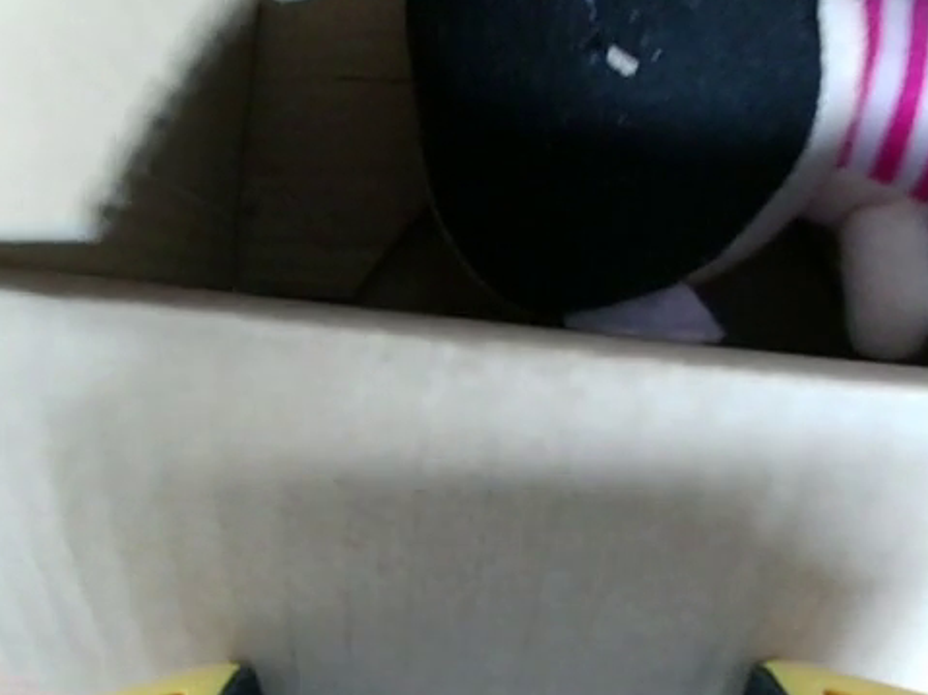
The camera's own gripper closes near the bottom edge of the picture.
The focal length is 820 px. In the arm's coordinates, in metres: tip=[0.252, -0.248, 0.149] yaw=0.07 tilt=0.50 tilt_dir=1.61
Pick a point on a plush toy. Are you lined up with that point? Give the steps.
Plush toy: at (609, 113)
Where the gripper would land: (529, 693)
Gap right in the picture ≈ 0.015 m
Gap up in the picture ≈ 0.080 m
Picture right, in the arm's axes = (cos(yaw), sin(yaw)) = (cos(0.07), sin(0.07)) = (0.998, 0.070)
Picture up, in the arm's axes = (-sin(yaw), cos(yaw)) = (-0.070, 0.998)
Move = gap right × picture right + gap up × picture up = 0.015 × (0.998, 0.070) + 0.080 × (-0.070, 0.998) = (0.009, 0.081) m
New position = tip + move = (0.252, -0.248) + (0.009, 0.081) = (0.261, -0.167) m
Distance to move = √(0.009² + 0.081²) = 0.081 m
Lined up (within 0.02 m)? 0.081 ≥ 0.02, so no
